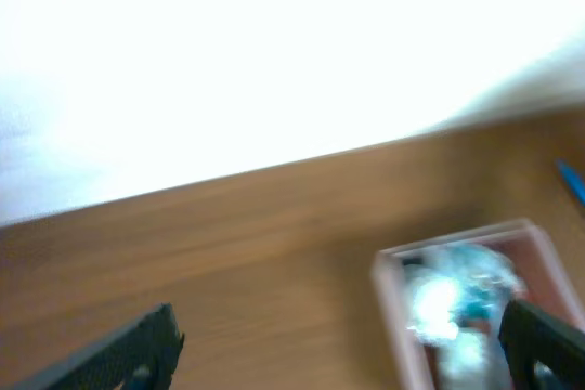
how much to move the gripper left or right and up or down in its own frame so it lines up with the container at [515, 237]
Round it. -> Right by 22 centimetres / down by 18 centimetres.
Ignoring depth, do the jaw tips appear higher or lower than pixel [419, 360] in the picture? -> Higher.
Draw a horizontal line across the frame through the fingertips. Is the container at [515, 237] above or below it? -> Above.
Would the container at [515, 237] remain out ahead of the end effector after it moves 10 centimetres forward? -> Yes.
